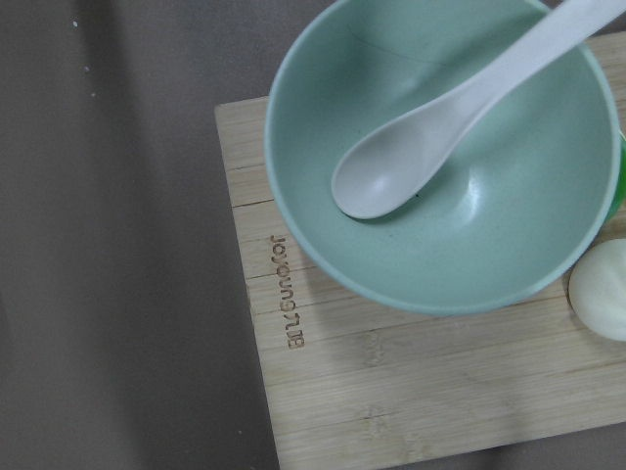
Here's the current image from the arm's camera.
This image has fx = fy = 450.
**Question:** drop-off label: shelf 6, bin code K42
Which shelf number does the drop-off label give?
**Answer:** The label gives shelf 6.

**Question:** Please compare the point at (164, 151) and the point at (368, 84) and say which is nearer to the camera.
**Answer:** point at (368, 84)

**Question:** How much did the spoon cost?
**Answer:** Can't tell from a photo

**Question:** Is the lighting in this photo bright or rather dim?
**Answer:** Rather dim

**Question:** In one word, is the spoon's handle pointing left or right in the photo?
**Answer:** Right

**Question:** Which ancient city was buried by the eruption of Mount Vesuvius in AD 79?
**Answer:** Pompeii

**Question:** Going by depth from the camera, is the point at (523, 192) the nearer one relative to the board at (392, 391)?
**Answer:** Yes

